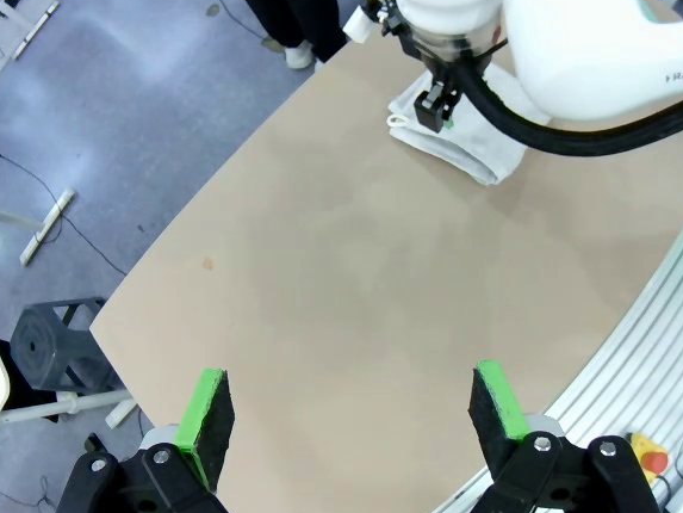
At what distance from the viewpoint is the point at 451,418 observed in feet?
1.799

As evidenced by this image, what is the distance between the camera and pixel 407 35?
384mm

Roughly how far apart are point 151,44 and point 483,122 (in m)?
1.954

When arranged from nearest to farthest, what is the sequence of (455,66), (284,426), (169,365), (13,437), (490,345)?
1. (455,66)
2. (490,345)
3. (284,426)
4. (169,365)
5. (13,437)

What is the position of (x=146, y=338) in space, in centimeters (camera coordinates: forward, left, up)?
(65.7, 32.3, -13.4)

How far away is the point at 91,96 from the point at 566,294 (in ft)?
7.606

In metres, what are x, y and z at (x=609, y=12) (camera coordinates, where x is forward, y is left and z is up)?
(0.178, -0.147, 0.135)

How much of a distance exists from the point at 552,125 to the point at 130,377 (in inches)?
31.04

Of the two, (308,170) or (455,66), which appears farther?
(308,170)

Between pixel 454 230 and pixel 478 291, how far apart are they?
0.296ft

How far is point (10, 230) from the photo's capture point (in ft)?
6.241

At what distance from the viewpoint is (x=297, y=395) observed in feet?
1.951

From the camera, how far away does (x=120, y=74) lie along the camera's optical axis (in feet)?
6.202

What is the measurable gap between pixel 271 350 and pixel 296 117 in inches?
14.16

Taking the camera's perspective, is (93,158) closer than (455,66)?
No

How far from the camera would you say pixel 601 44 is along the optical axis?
18.9 centimetres

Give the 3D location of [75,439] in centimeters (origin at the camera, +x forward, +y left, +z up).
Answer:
(163.1, 125.1, -85.4)

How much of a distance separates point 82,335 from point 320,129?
51.08 inches

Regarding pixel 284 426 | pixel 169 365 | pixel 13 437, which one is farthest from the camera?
pixel 13 437

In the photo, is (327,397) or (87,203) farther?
(87,203)

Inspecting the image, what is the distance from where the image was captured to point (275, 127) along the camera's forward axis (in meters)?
0.665

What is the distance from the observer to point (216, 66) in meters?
1.766

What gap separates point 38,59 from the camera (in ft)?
6.844
